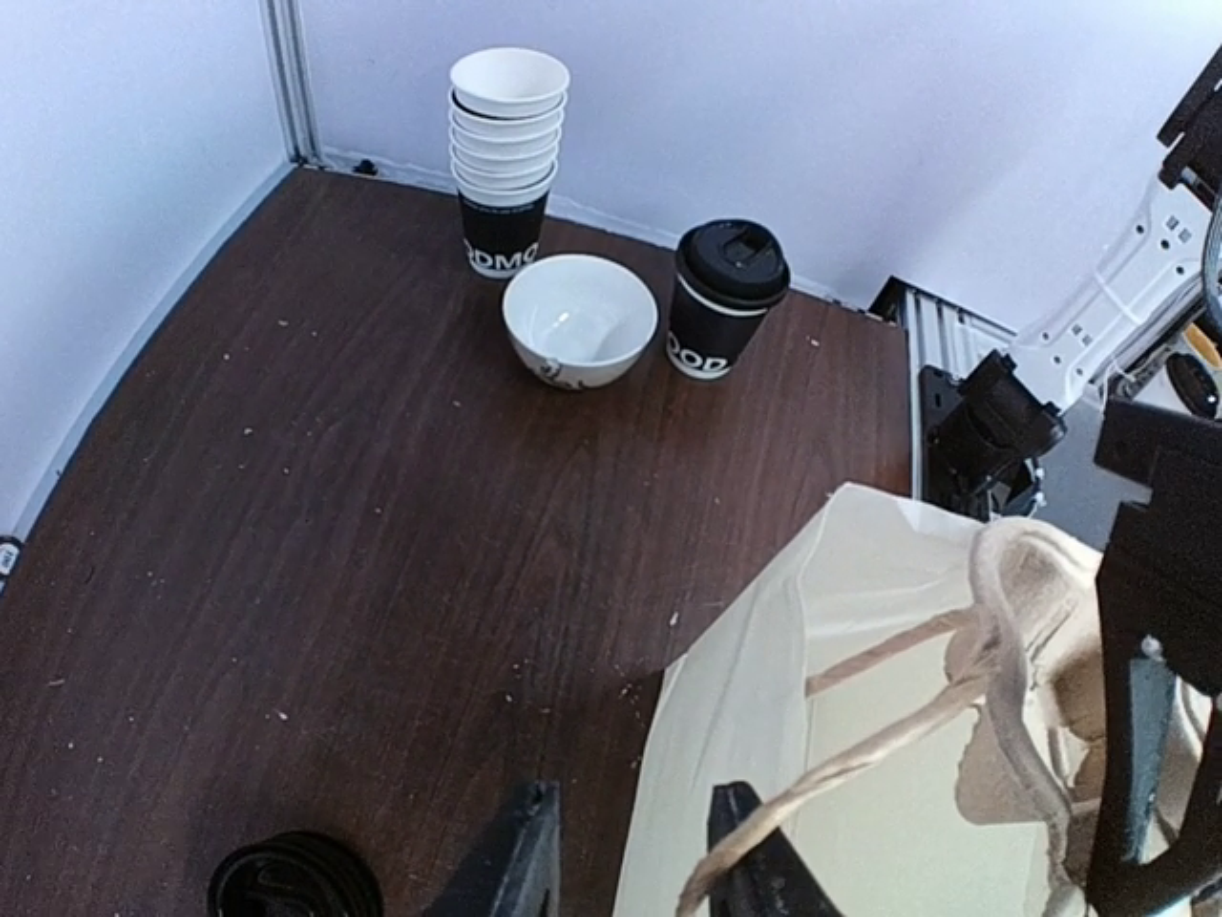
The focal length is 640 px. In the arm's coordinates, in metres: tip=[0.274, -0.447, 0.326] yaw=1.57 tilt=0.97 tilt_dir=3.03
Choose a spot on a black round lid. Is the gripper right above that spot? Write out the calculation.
Black round lid: at (732, 256)
Going straight down, the gripper lands at: (559, 822)
Gap right in the image ~ 0.101 m
Gap up in the image ~ 0.368 m
Image right, in the arm's axes = (cos(yaw), sin(yaw)) = (cos(1.57), sin(1.57)) = (0.001, 1.000)
Image up, in the arm's axes = (-sin(yaw), cos(yaw)) = (-1.000, 0.001)
Move = gap right * image right + gap up * image up = 0.101 * (0.001, 1.000) + 0.368 * (-1.000, 0.001) = (-0.368, 0.101) m
Goal = tip + move = (0.274, -0.447) + (-0.368, 0.101) = (-0.094, -0.346) m
Length of the move = sqrt((-0.368)**2 + 0.101**2) = 0.382 m
Lined up (within 0.02 m)? 0.382 >= 0.02, so no
